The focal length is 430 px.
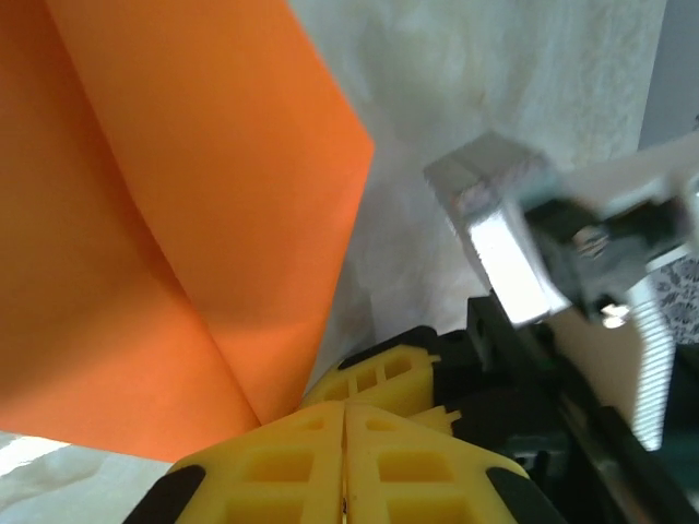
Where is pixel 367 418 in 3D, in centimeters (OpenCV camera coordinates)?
(0.5, 2.9, 8.0)

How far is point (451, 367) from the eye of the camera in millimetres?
126

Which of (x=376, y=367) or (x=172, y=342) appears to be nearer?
(x=172, y=342)

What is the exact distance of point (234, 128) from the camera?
0.357ft

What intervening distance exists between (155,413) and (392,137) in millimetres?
121

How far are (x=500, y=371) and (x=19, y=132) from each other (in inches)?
4.98

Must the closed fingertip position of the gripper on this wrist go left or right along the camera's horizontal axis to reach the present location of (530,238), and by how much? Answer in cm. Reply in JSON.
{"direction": "right", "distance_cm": 3.7}

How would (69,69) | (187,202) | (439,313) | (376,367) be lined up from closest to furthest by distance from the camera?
(69,69), (187,202), (376,367), (439,313)

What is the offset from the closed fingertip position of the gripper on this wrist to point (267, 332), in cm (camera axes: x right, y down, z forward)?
(-2.4, -1.4, 3.6)

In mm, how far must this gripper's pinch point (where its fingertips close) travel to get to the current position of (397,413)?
37

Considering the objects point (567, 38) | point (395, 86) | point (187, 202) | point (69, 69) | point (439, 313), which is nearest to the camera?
point (69, 69)

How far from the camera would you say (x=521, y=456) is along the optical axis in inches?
3.80

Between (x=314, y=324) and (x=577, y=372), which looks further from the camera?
(x=314, y=324)

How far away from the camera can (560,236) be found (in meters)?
0.08

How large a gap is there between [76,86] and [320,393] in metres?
0.10

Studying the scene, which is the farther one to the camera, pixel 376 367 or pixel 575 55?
pixel 575 55

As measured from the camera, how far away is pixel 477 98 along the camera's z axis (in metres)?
0.20

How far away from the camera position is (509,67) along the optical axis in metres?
0.22

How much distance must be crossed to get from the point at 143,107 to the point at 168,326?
0.174 feet

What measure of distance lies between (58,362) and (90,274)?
0.02 metres

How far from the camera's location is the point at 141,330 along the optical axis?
0.345 feet

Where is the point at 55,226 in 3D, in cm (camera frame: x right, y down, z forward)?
(-5.9, -0.8, 8.8)

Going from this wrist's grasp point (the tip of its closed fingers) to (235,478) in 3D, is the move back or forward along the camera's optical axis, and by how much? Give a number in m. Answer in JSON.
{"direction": "back", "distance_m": 0.032}

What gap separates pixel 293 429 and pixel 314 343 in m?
0.07

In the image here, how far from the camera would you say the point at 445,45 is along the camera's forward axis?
0.17 metres

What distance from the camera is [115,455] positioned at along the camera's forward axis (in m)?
0.11

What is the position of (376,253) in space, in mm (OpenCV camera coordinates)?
(13, -5, 169)
